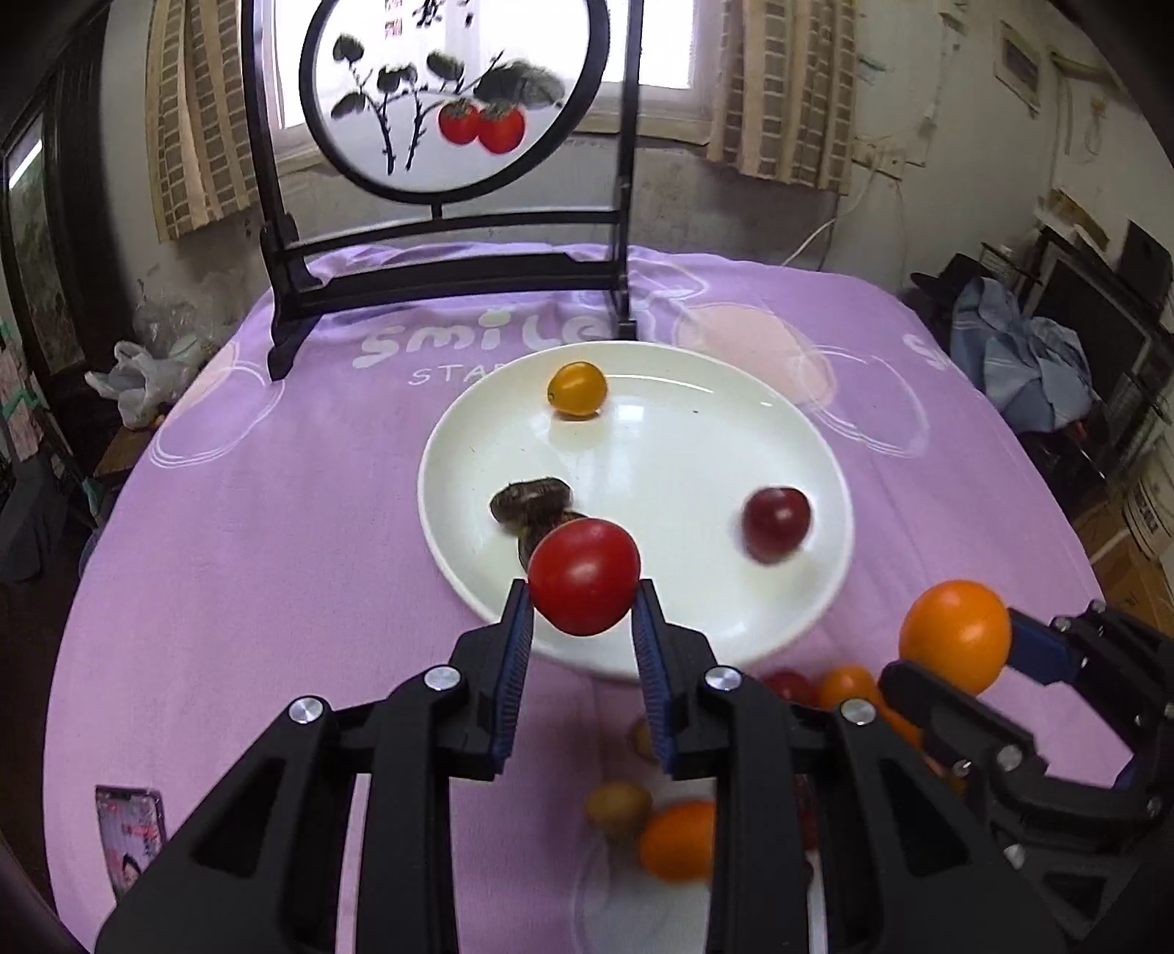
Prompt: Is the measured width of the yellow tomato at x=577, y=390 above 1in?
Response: yes

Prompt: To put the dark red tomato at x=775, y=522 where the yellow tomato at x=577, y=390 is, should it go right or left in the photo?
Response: left

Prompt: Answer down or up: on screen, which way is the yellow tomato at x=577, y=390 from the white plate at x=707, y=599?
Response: up

